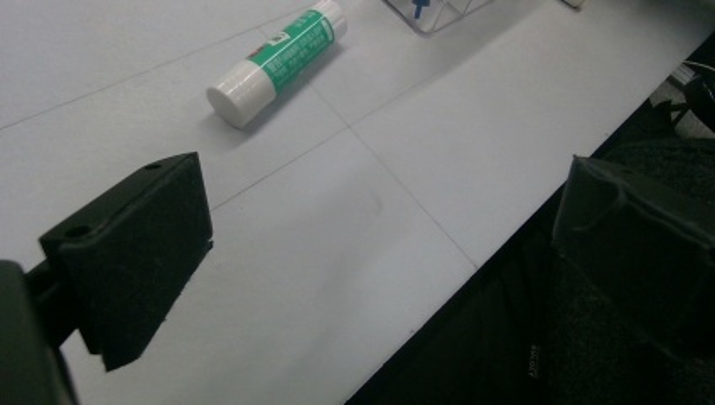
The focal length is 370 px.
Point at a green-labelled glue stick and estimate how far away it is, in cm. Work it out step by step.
Position in the image: (277, 53)
Edge pixels: (265, 44), (293, 77)
Span in pixels = sqrt((293 - 265)^2 + (77 - 44)^2) = 43 px
Actual span ≈ 2.2 cm
Distance = focal length * actual span / span in pixels = 370 * 2.2 / 43 = 18.9 cm
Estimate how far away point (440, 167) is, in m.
0.216
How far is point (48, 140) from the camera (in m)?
0.177
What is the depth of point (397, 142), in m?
0.217
